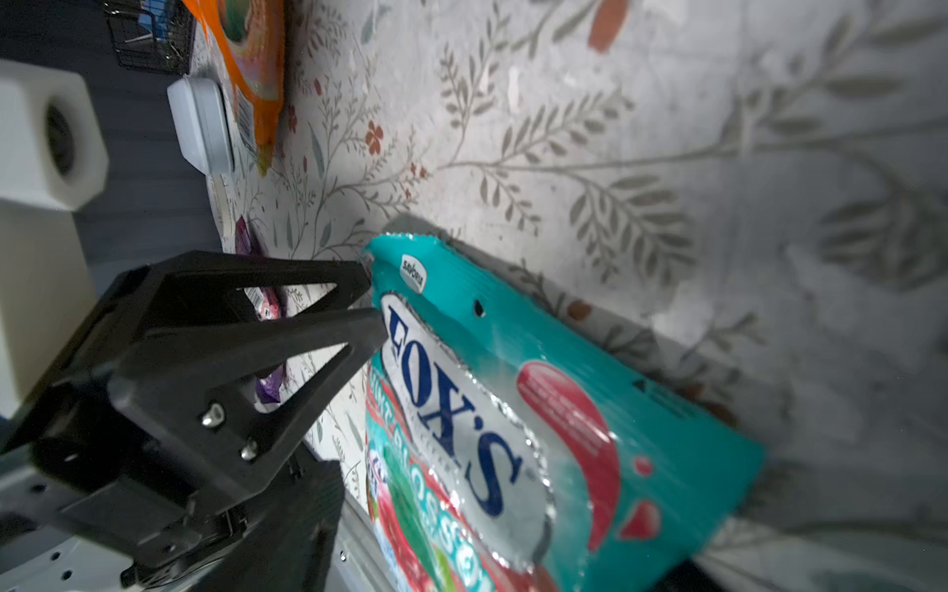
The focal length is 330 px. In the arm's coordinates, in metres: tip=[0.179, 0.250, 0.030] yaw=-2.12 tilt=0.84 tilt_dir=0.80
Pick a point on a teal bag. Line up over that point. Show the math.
Teal bag: pixel (571, 479)
Where the gripper would land: (472, 471)
Offset right in the picture: about 0.028 m
Offset up in the picture: about 0.016 m (as if seen from straight overhead; perspective puts the point's pixel below the landing spot)
Picture right, in the arm's axes = (cos(yaw), sin(yaw)) = (cos(-2.12), sin(-2.12)) = (-0.522, -0.853)
Picture up, in the arm's axes = (-sin(yaw), cos(yaw)) = (0.853, -0.522)
Move = offset right * picture right + offset up * picture up = 0.028 * (-0.522, -0.853) + 0.016 * (0.853, -0.522) = (-0.001, -0.032) m
Target = tip + move = (0.179, 0.250) + (-0.001, -0.032) = (0.178, 0.218) m
Length of the move = sqrt((-0.001)^2 + (-0.032)^2) = 0.032 m
Lined up before moving (within 0.02 m)? 0.032 >= 0.02, so no
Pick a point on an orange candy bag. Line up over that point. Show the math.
Orange candy bag: pixel (245, 23)
Where the gripper would land: (472, 471)
Offset right in the picture: about -0.154 m
Offset up in the picture: about 0.145 m
Picture right, in the arm's axes = (cos(yaw), sin(yaw)) = (cos(-2.12), sin(-2.12)) = (-0.522, -0.853)
Picture up, in the arm's axes = (-sin(yaw), cos(yaw)) = (0.853, -0.522)
Move = offset right * picture right + offset up * picture up = -0.154 * (-0.522, -0.853) + 0.145 * (0.853, -0.522) = (0.204, 0.056) m
Target = tip + move = (0.179, 0.250) + (0.204, 0.056) = (0.383, 0.306) m
Length of the move = sqrt(0.204^2 + 0.056^2) = 0.212 m
Lined up before moving (within 0.02 m)? 0.212 >= 0.02, so no
